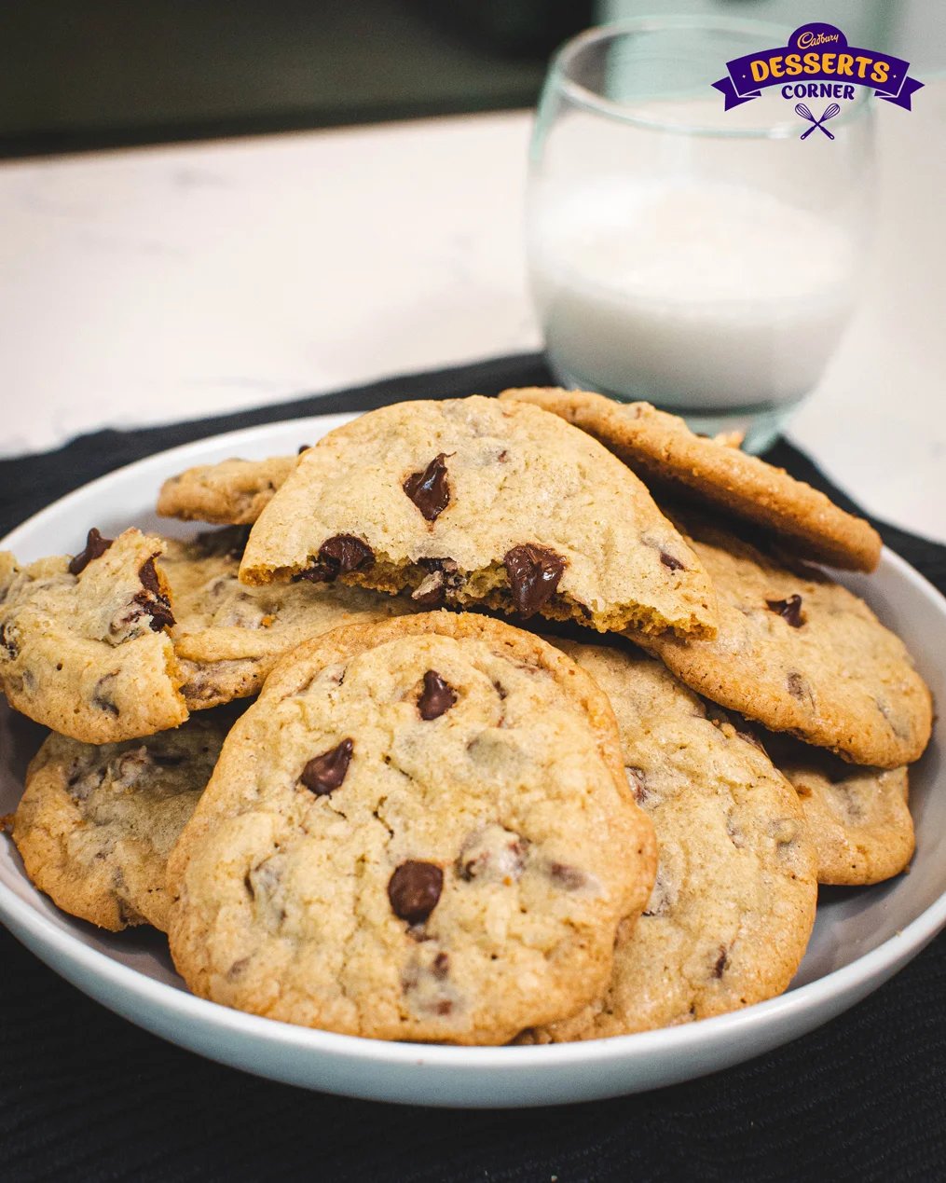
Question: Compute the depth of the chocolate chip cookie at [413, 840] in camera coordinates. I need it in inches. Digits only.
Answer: 11.2

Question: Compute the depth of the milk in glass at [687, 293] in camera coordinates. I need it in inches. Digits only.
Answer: 17.0

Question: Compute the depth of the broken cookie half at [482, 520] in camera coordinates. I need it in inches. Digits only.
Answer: 12.3

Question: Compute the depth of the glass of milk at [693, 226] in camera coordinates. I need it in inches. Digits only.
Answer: 17.6

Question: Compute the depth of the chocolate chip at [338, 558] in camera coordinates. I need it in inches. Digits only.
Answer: 12.2

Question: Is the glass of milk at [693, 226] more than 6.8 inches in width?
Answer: No.

